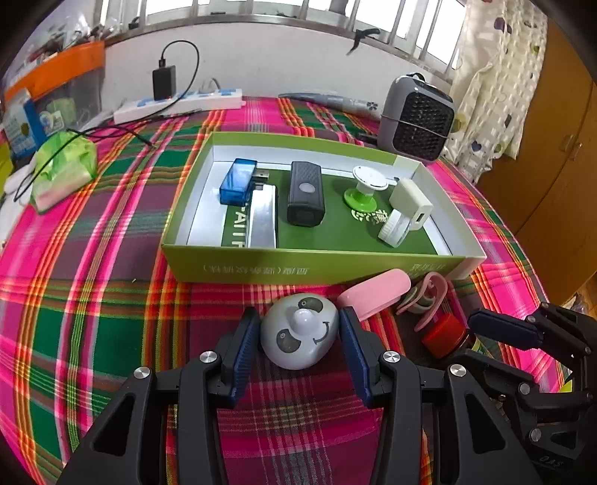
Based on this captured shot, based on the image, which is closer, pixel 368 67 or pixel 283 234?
pixel 283 234

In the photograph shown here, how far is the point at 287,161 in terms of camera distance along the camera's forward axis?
0.227m

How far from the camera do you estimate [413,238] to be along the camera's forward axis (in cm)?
19.5

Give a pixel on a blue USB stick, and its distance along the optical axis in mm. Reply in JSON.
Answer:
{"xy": [238, 181], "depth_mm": 176}

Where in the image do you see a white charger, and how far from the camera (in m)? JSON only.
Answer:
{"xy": [410, 205], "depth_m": 0.187}

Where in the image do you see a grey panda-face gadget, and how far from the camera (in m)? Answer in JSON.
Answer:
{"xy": [298, 337], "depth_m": 0.105}

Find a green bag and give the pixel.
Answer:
(63, 168)

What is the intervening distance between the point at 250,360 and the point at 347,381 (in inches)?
2.29

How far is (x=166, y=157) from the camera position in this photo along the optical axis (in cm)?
21.4

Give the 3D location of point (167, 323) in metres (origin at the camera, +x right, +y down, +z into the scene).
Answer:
(-0.075, 0.040, 0.113)

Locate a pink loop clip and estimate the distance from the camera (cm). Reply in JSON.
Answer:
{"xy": [425, 298], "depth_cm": 14.1}

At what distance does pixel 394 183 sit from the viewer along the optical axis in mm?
252

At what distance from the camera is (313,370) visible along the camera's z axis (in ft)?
0.376

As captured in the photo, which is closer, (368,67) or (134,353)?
(134,353)

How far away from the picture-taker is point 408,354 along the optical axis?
128 mm

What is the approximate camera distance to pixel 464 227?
0.176m

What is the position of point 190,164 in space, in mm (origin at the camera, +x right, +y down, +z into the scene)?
(-112, -93, 210)

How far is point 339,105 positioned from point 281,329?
0.479m

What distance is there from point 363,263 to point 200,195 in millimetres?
140

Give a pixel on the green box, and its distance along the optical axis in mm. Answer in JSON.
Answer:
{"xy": [313, 266], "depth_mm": 129}

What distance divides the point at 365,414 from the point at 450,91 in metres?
0.829

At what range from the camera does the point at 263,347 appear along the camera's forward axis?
0.367 feet

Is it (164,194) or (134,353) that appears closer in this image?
(134,353)
